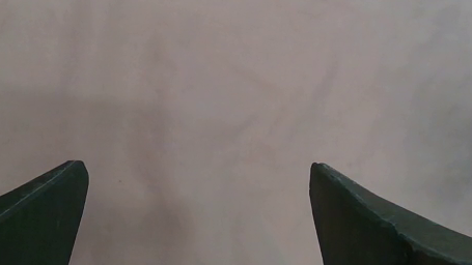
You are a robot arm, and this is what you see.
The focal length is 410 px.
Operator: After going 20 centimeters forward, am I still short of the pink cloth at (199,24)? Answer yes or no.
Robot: No
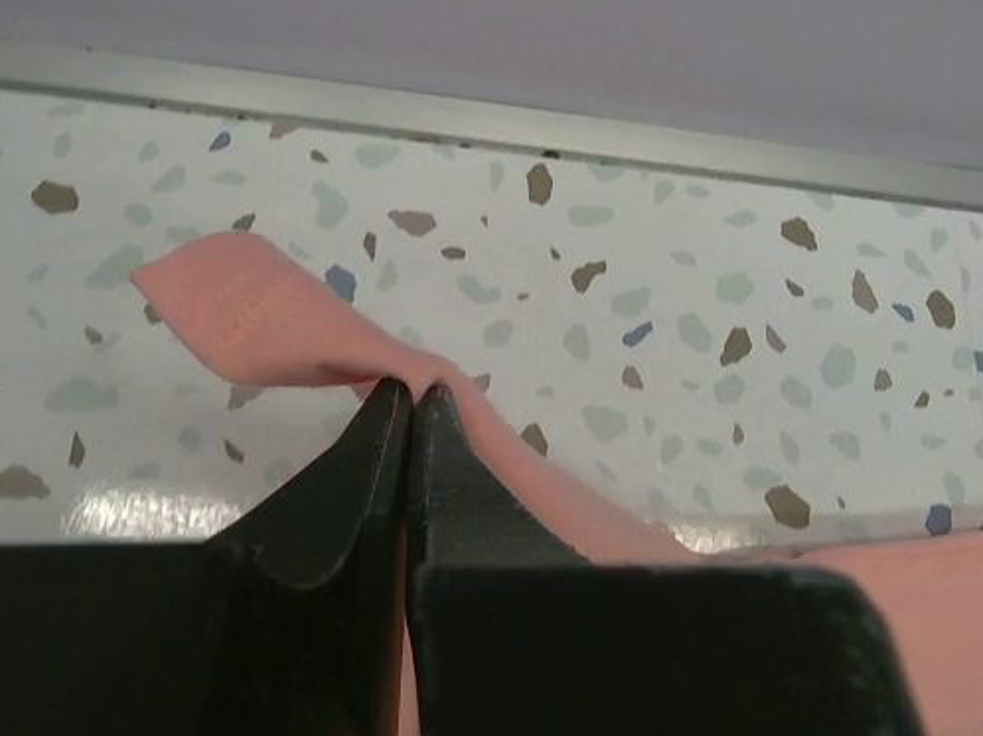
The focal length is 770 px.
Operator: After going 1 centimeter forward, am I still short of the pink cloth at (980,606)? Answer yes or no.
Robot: Yes
